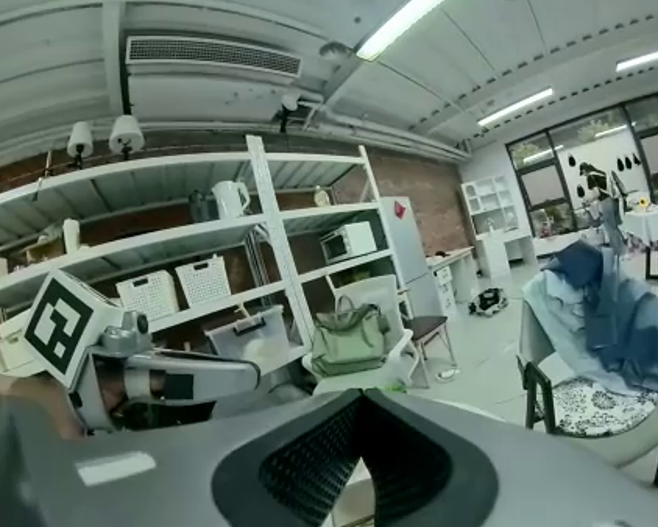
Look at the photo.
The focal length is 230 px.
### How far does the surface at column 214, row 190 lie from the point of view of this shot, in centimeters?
141.3cm or so.

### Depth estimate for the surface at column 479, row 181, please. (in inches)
154.2in.

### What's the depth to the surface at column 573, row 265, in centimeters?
Roughly 48.8cm.

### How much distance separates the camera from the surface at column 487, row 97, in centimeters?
About 243.2cm from the camera.

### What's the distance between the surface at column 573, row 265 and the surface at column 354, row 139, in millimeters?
I get 2745mm.

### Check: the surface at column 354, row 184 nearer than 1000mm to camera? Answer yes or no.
no

